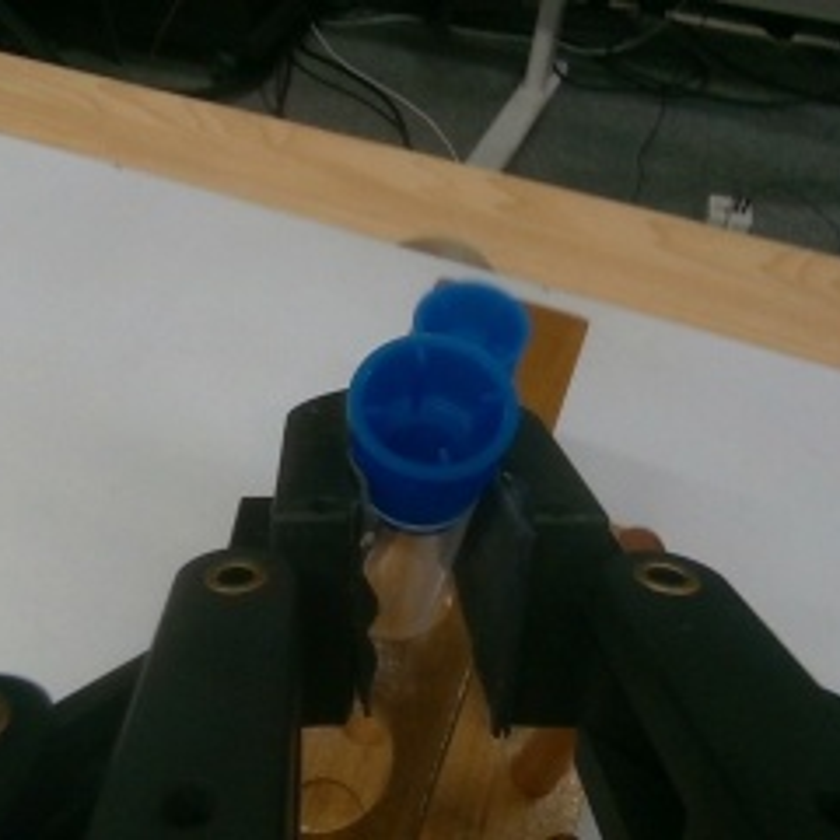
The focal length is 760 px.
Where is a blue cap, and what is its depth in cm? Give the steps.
Position in the image: (432, 400)
Edge pixels: (432, 337), (432, 530)
Apparent size = 530 - 337 = 193 px
Physical size ~ 2.2 cm
Distance = focal length * physical size / apparent size = 760 * 2.2 / 193 = 8.7 cm
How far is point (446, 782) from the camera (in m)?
0.17
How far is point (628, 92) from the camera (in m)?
1.61
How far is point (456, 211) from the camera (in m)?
0.36
